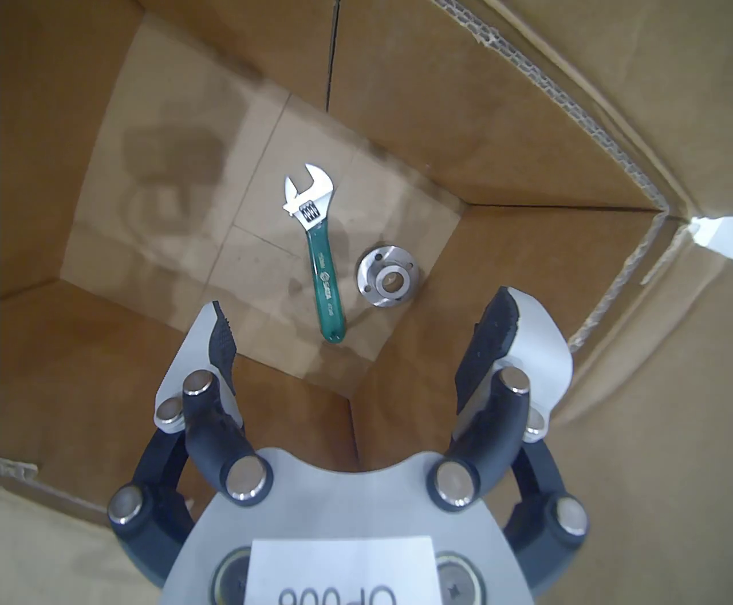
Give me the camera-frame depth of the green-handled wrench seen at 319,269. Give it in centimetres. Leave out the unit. 23.8
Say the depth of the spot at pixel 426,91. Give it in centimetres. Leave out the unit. 10.9
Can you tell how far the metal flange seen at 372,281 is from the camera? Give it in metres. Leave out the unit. 0.238
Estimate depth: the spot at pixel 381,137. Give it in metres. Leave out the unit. 0.194
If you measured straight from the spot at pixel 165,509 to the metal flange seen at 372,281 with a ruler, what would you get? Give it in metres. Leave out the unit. 0.195
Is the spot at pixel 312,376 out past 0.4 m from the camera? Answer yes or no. no
